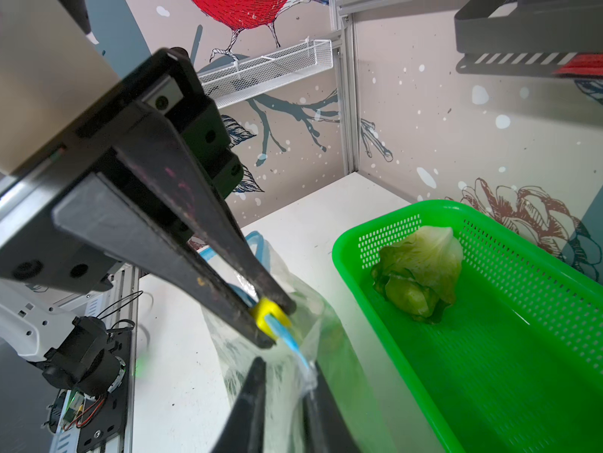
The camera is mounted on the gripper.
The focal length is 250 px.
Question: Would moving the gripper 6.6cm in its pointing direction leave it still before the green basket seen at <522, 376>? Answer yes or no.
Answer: Yes

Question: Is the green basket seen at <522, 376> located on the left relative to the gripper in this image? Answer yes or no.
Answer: No

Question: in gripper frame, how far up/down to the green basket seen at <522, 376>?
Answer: Down 23.4cm

